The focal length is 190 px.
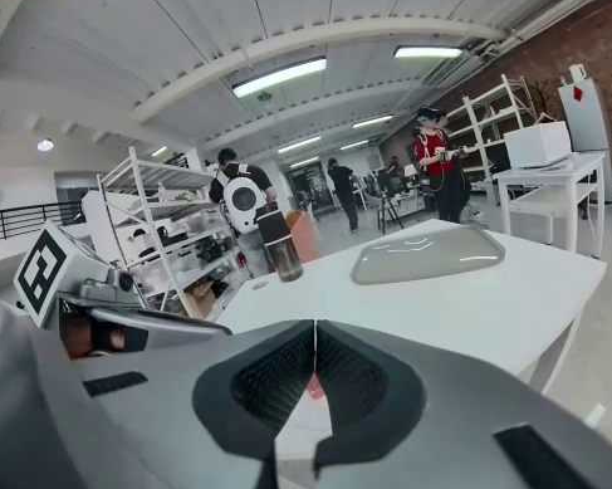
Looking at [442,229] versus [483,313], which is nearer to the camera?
[483,313]

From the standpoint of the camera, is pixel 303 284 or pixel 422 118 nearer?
pixel 303 284

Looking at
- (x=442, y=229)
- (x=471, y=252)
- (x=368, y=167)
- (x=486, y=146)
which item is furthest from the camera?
(x=368, y=167)

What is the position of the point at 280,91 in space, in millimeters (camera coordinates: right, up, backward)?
(-463, 2581, -2630)

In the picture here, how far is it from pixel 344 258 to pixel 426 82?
476.0cm

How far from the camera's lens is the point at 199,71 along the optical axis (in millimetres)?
1497

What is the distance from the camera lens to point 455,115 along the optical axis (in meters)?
2.767

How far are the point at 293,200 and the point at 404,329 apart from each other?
16.252ft

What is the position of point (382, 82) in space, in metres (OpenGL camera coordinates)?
(1.575, 3.375, -2.969)

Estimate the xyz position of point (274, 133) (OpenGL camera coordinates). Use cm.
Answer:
(-79.7, 268.1, -416.5)

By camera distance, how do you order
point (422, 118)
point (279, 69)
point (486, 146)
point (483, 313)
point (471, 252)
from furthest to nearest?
point (486, 146) > point (279, 69) > point (422, 118) > point (471, 252) > point (483, 313)

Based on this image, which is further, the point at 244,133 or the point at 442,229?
the point at 244,133

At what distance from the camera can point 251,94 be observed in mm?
2463

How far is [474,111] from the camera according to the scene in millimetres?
2370

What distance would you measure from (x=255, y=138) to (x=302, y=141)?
1194 mm

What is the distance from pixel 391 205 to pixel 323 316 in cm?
297.3

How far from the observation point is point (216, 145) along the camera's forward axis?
349.4cm

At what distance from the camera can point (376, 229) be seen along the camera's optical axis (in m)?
3.457

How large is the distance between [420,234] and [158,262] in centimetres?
204.1

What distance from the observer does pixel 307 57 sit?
1.866m

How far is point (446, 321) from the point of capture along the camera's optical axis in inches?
9.21

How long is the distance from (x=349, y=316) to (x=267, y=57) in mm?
2543

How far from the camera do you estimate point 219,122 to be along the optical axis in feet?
9.680
